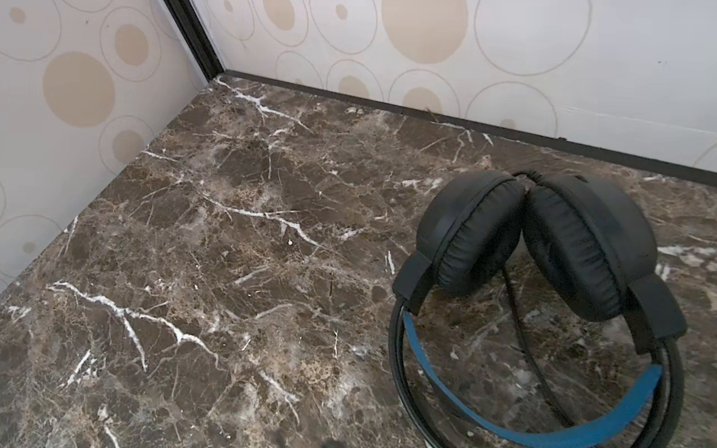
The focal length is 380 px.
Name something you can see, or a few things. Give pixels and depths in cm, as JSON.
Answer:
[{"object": "black headphones", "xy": [529, 277], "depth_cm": 35.4}]

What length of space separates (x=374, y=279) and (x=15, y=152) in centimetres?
55.7

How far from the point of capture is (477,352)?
1.060ft

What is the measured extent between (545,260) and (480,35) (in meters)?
0.240

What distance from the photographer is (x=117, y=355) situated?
0.382 metres

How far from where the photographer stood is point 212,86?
66.1cm

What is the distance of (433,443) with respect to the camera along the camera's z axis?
0.907 ft

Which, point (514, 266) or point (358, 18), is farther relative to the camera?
point (358, 18)

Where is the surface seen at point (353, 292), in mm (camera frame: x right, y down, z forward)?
(-7, 65, 375)

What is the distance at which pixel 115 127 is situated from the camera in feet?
2.011

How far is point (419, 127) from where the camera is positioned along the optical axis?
0.491 meters

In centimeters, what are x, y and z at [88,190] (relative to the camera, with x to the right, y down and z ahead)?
(-47.0, -5.5, 60.1)

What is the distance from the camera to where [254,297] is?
393 mm

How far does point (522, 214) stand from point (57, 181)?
2.177ft

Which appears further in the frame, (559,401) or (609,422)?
(559,401)

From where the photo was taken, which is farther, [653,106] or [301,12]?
[301,12]

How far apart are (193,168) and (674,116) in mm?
556

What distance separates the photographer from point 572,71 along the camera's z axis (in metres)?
0.415
